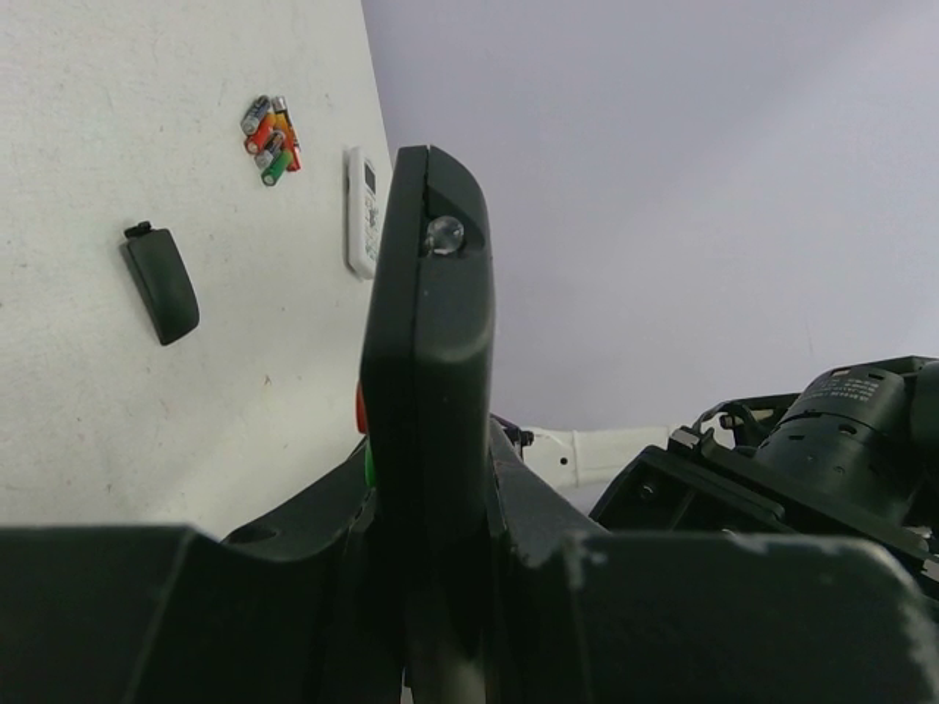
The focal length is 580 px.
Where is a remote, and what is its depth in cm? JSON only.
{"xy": [363, 241], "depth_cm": 55.4}
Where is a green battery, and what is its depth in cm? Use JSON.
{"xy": [272, 175], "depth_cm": 41.7}
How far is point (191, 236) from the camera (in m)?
0.329
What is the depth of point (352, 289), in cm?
56.8
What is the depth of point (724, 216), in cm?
74.4
